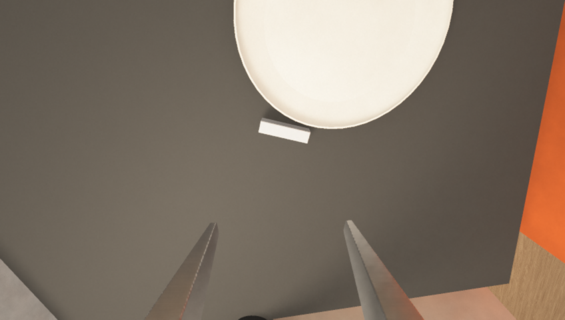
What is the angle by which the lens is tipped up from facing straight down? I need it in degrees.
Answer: 23 degrees
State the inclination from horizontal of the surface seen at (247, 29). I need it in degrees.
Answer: 19 degrees
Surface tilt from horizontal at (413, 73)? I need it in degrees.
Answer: 23 degrees
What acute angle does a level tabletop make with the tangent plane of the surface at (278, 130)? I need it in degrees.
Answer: 0 degrees
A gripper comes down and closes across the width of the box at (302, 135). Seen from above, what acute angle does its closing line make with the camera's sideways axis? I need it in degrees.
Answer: 77 degrees
